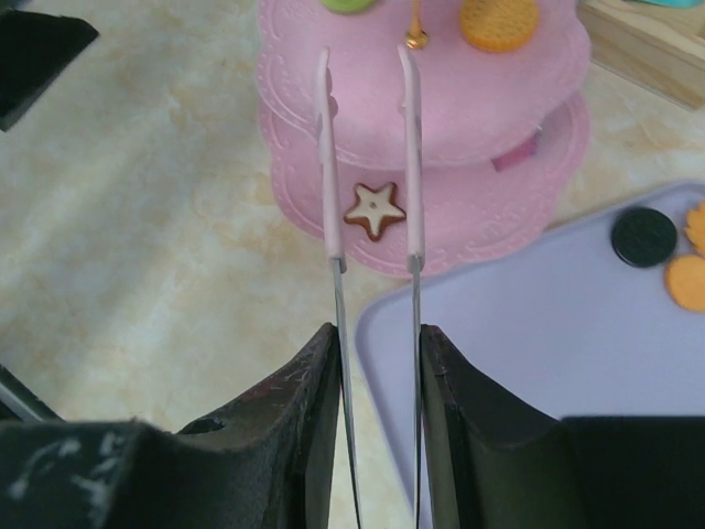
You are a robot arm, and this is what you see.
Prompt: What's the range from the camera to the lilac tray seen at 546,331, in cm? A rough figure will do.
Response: 34

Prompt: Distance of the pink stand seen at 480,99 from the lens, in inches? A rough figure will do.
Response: 11

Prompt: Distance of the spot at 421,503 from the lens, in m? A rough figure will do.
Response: 0.33

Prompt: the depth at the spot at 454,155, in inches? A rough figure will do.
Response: 10

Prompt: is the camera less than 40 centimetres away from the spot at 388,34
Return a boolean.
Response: true

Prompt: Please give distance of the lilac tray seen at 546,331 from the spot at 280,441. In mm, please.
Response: 318

